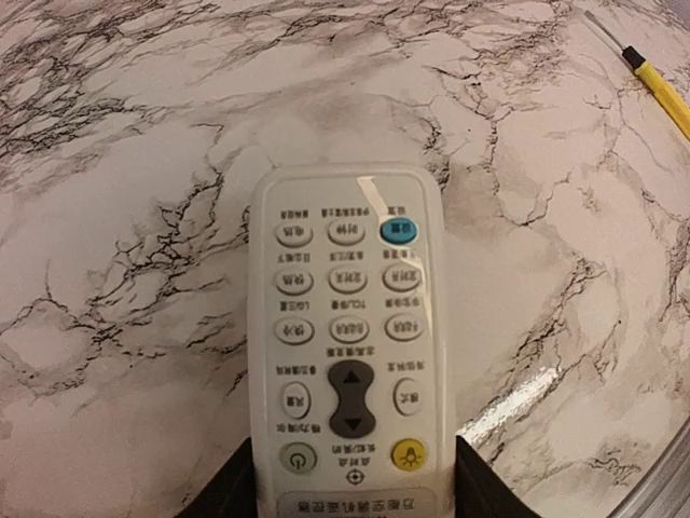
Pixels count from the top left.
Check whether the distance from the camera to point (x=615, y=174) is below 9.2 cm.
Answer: No.
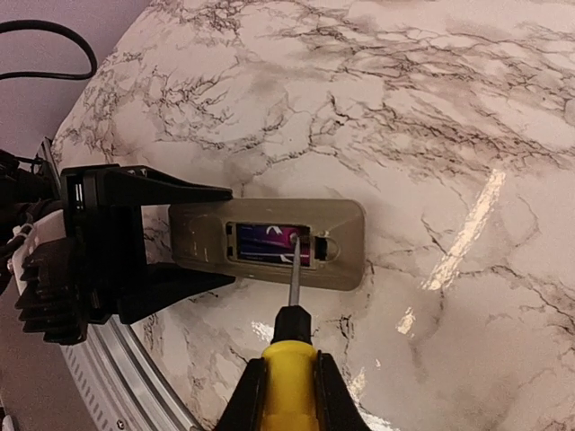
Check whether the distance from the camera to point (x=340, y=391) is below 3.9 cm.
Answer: No.
